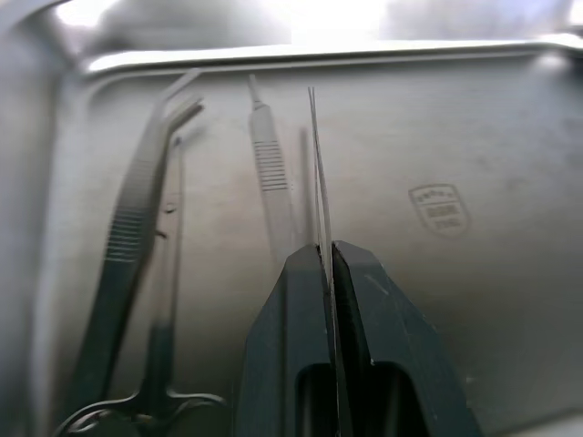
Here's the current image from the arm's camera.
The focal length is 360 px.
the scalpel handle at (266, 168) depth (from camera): 12.9 cm
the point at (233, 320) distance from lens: 10.0 cm
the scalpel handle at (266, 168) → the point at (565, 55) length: 20.5 cm
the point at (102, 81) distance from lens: 14.5 cm
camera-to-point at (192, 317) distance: 9.9 cm
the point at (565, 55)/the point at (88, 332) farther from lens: the point at (565, 55)
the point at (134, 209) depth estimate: 10.4 cm
